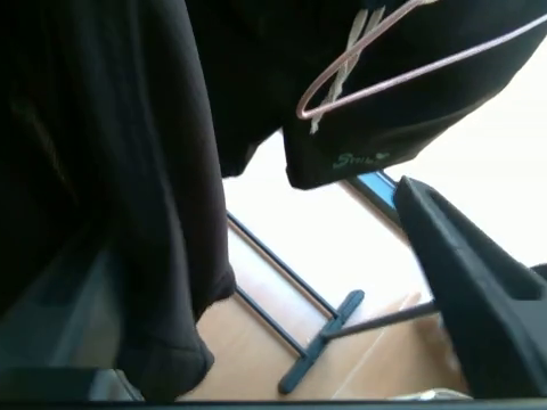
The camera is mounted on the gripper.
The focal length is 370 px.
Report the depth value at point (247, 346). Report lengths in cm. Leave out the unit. 114.9
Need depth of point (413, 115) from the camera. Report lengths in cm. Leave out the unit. 53.5
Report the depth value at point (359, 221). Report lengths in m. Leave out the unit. 1.386
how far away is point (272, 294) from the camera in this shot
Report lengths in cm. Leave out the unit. 122.7
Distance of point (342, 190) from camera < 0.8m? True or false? false
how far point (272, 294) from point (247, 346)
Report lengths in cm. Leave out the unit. 18.3
